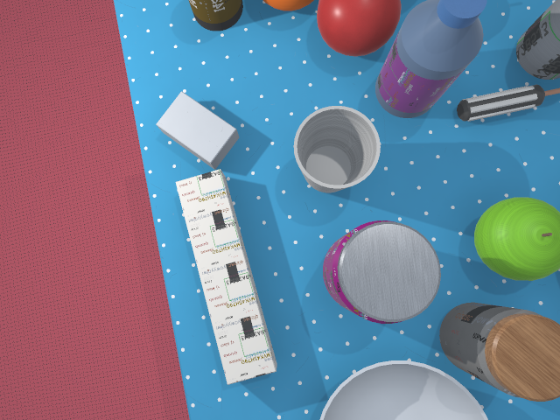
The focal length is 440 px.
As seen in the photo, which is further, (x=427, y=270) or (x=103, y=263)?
(x=103, y=263)

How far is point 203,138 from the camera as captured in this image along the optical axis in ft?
1.426

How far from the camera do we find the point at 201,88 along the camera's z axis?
0.473 m

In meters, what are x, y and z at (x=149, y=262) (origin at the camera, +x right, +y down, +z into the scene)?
(-0.328, 0.131, 1.075)

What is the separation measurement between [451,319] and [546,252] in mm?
97

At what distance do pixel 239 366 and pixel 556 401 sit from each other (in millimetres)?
295

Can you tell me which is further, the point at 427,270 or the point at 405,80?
the point at 405,80

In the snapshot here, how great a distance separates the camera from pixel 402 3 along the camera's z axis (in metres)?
0.484

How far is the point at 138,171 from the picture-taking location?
1.110m

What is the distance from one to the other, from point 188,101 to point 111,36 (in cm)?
89.2

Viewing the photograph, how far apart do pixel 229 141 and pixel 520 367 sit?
0.310m

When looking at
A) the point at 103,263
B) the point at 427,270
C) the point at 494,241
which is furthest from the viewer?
the point at 103,263

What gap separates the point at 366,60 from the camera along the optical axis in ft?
1.558

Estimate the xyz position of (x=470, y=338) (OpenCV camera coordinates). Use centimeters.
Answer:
(15.1, 10.2, 36.0)

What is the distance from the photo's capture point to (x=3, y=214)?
109.7 cm

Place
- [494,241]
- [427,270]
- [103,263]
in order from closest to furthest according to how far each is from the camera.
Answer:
[427,270] < [494,241] < [103,263]

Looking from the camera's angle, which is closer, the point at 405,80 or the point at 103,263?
the point at 405,80

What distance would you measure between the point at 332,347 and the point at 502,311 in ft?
0.511

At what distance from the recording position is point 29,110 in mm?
1138

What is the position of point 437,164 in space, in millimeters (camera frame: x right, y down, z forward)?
(159, -47, 457)

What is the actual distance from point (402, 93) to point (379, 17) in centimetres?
7.2

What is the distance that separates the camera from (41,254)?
108.1 cm

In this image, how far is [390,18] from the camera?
0.417m
